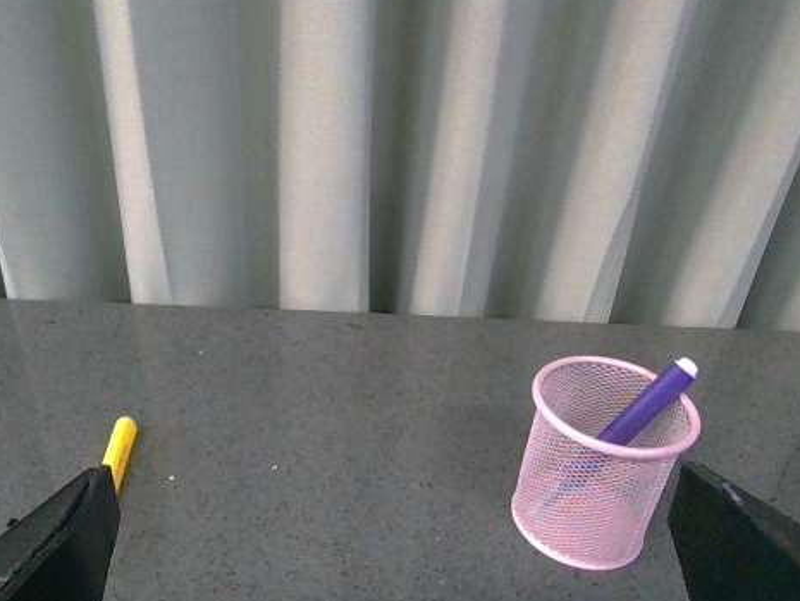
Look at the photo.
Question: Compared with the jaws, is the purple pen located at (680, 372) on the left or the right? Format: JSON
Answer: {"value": "right"}

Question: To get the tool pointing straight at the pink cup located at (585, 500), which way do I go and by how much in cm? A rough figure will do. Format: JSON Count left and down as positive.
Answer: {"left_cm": -14, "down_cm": 19}

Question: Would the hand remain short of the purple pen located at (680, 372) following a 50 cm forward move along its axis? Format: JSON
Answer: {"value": false}

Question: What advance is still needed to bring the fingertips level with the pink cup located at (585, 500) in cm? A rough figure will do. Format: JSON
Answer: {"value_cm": 21}

